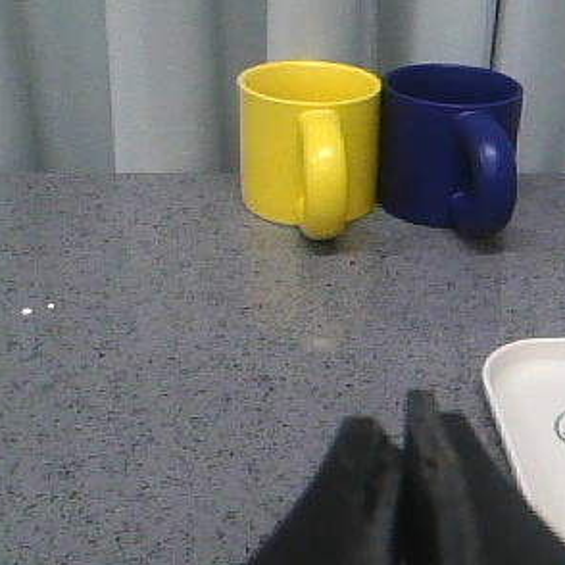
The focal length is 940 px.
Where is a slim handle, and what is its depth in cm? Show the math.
Location: (481, 208)
Opposite edges: (480, 234), (490, 118)
Size in pixels = sqrt((490 - 480)**2 + (234 - 118)**2) = 116 px
Physical size ~ 6.9 cm
Distance = focal length * physical size / size in pixels = 940 * 6.9 / 116 = 55.9 cm
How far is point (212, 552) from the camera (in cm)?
33.8
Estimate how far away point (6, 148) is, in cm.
63.9
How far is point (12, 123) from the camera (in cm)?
63.5
